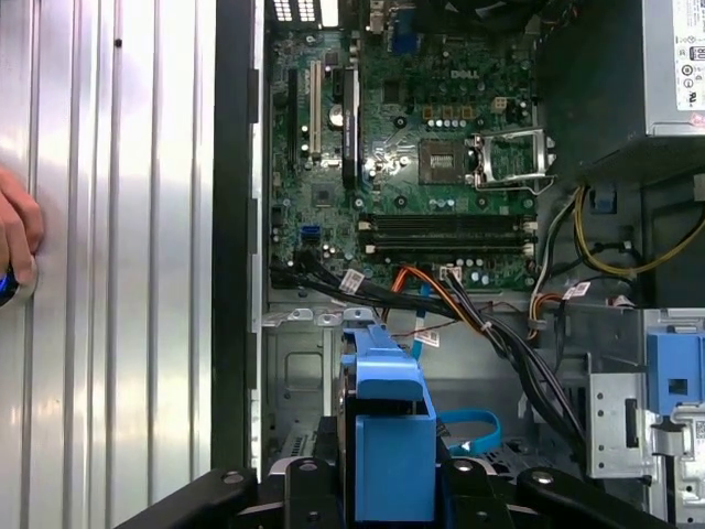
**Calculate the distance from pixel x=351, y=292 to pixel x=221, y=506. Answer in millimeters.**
Around 241 millimeters.

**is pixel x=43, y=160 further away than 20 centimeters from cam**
Yep.

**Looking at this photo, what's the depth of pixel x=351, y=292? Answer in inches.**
Around 13.2 inches.

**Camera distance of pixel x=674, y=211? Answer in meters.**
Around 0.373 meters.

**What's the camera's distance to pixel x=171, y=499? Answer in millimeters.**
Around 101 millimeters.

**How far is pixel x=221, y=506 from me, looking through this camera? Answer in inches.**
Around 3.9 inches.

